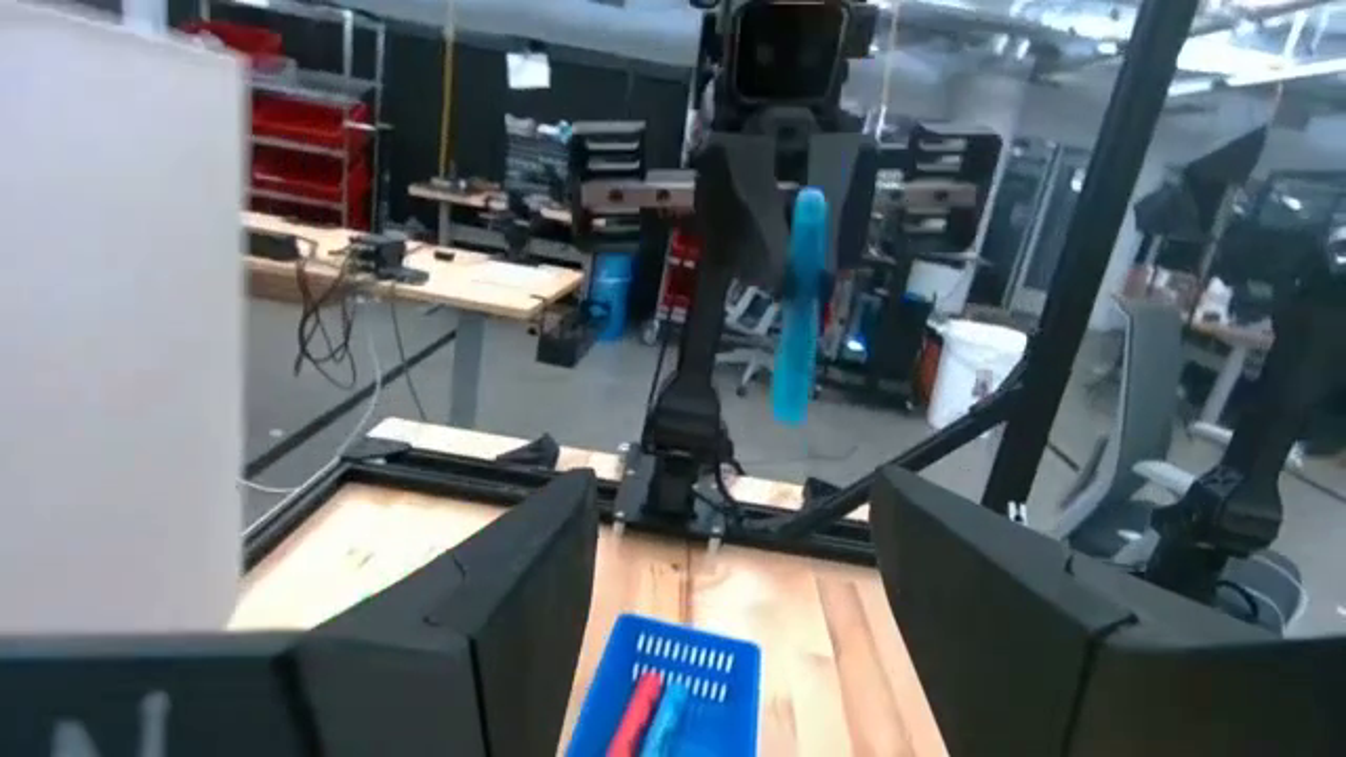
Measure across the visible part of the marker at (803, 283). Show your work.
Real size ≈ 8.3 cm
Endpoints: (788, 423), (814, 187)
Apparent size = √((814 - 788)² + (423 - 187)²) = 237 px
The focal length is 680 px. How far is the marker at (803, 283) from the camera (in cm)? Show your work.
Distance from the camera = focal length · real size / apparent size = 680 · 8.3 / 237 = 23.8 cm
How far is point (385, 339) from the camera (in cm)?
252.0
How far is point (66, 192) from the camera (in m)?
0.211
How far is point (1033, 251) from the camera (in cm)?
398.7
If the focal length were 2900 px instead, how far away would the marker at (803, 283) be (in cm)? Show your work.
Distance from the camera = focal length · real size / apparent size = 2900 · 8.3 / 237 = 101.6 cm
